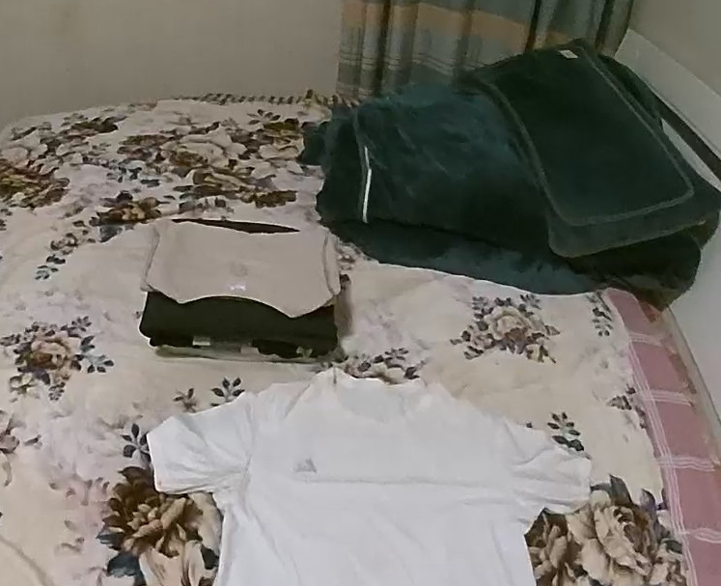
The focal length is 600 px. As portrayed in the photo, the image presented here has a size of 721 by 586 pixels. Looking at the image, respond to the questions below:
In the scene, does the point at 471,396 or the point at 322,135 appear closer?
the point at 471,396

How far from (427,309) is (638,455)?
1.497ft

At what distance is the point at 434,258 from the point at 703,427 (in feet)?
2.02

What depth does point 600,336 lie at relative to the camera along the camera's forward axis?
1095 millimetres

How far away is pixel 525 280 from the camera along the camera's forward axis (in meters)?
1.16

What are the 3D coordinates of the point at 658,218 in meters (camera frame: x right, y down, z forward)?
(0.582, -0.175, 1.056)

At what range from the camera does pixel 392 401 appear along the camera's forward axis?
0.91 m

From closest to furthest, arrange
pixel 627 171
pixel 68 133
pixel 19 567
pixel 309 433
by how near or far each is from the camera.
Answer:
pixel 19 567
pixel 309 433
pixel 627 171
pixel 68 133

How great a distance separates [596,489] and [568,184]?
0.59m

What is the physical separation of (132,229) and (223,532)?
0.71 meters

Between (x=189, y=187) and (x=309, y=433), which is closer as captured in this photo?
(x=309, y=433)

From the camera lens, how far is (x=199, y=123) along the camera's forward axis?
5.032 feet

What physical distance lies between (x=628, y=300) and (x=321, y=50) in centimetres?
123.5

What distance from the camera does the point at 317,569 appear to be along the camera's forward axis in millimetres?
676

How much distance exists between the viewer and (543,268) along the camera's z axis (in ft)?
3.79

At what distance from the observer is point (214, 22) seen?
176.2 centimetres

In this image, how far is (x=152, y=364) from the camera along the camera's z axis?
0.91 metres

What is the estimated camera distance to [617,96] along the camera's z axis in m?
1.23

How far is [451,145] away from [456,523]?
746 millimetres

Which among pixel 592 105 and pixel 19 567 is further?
pixel 592 105

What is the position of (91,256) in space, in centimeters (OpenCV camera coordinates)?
(-52.9, -9.3, 109.9)

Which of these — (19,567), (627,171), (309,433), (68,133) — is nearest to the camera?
(19,567)

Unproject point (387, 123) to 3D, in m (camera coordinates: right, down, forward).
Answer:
(0.064, -0.364, 1.226)
